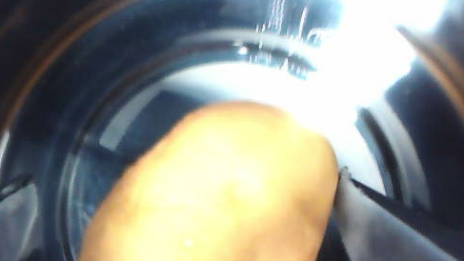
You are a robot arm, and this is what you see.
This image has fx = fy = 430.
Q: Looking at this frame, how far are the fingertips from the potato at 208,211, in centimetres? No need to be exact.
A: 3
